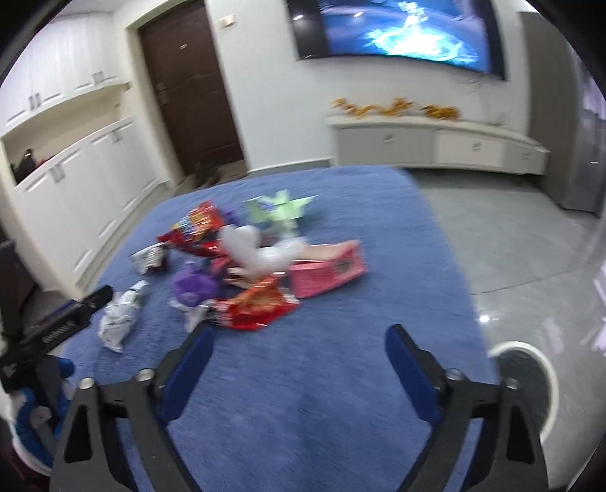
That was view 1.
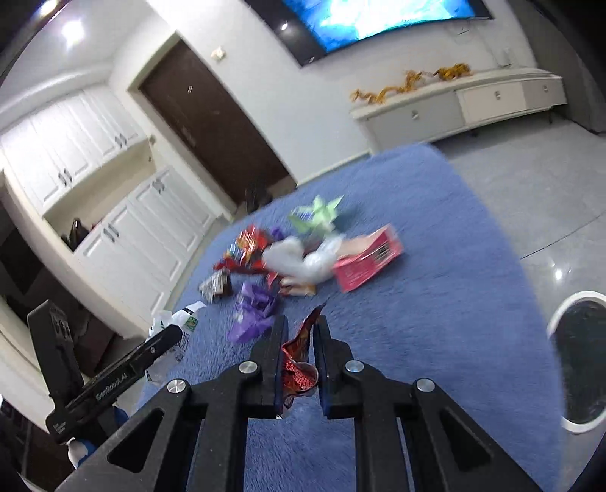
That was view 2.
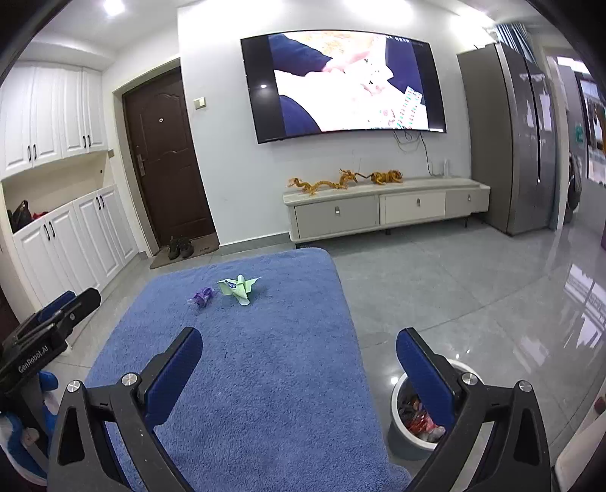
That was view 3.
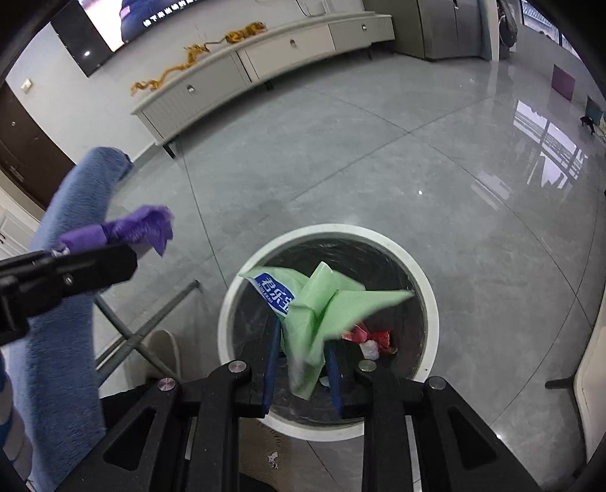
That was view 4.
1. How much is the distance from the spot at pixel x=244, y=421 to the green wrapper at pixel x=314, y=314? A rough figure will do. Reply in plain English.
The vector from the spot at pixel x=244, y=421 to the green wrapper at pixel x=314, y=314 has a length of 431 mm.
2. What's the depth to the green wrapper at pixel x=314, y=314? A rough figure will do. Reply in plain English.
Looking through the camera, the green wrapper at pixel x=314, y=314 is about 116 mm away.
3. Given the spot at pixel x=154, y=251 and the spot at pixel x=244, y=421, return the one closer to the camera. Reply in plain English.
Between the spot at pixel x=154, y=251 and the spot at pixel x=244, y=421, the one closer to the camera is the spot at pixel x=244, y=421.
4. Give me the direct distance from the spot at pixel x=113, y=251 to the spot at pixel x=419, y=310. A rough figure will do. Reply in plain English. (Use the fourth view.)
Going straight from the spot at pixel x=113, y=251 to the spot at pixel x=419, y=310 covers 271 mm.
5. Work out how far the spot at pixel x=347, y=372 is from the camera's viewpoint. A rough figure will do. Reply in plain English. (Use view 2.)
The spot at pixel x=347, y=372 is at a depth of 72 mm.
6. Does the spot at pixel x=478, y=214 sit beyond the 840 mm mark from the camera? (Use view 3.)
Yes
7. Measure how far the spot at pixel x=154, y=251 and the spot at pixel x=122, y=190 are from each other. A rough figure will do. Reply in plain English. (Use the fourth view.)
The distance of the spot at pixel x=154, y=251 from the spot at pixel x=122, y=190 is about 918 mm.
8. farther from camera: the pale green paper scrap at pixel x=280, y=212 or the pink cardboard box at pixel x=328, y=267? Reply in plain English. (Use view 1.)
Measured from the camera, the farther of the pale green paper scrap at pixel x=280, y=212 and the pink cardboard box at pixel x=328, y=267 is the pale green paper scrap.
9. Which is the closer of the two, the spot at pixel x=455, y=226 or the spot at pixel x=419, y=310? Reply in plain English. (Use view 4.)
Comparing the spot at pixel x=455, y=226 with the spot at pixel x=419, y=310, the nearer to the camera is the spot at pixel x=419, y=310.
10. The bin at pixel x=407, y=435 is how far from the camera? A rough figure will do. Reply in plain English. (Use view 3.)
The distance from the camera to the bin at pixel x=407, y=435 is 335 mm.
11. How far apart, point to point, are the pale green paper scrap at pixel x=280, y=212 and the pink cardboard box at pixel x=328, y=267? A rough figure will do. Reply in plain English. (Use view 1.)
The distance separating the pale green paper scrap at pixel x=280, y=212 and the pink cardboard box at pixel x=328, y=267 is roughly 116 mm.
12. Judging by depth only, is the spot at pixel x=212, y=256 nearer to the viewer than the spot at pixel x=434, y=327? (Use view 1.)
No
